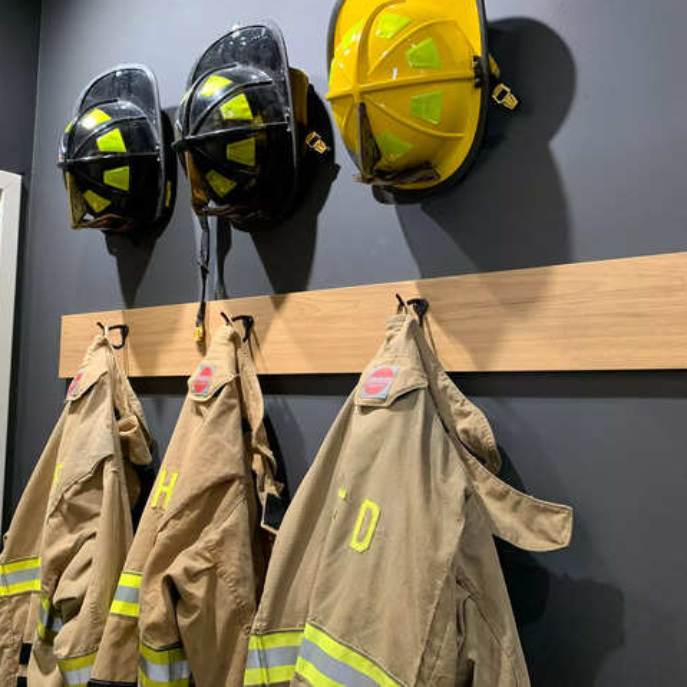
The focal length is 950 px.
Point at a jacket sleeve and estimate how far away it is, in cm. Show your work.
Location: (83, 568)
Endpoints: (63, 680), (101, 462)
Apparent span = √((101 − 63)² + (680 − 462)²) = 221 px
Physical span ≈ 41.7 cm
Depth = focal length × physical span / apparent span = 950 × 41.7 / 221 = 179.3 cm
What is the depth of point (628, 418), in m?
1.372
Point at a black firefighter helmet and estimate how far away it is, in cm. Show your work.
Location: (244, 128)
Endpoints: (240, 228), (248, 25)
Apparent span = √((248 − 240)² + (228 − 25)²) = 203 px
Physical span ≈ 36.8 cm
Depth = focal length × physical span / apparent span = 950 × 36.8 / 203 = 172.2 cm
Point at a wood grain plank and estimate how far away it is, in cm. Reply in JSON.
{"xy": [484, 320], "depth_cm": 149.8}
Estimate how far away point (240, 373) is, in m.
1.761
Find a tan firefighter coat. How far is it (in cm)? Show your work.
Location: (400, 541)
Endpoints: (363, 684), (418, 323)
Apparent span = √((418 − 363)² + (684 − 323)²) = 365 px
Physical span ≈ 51.9 cm
Depth = focal length × physical span / apparent span = 950 × 51.9 / 365 = 135.1 cm
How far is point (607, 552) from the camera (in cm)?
137.5
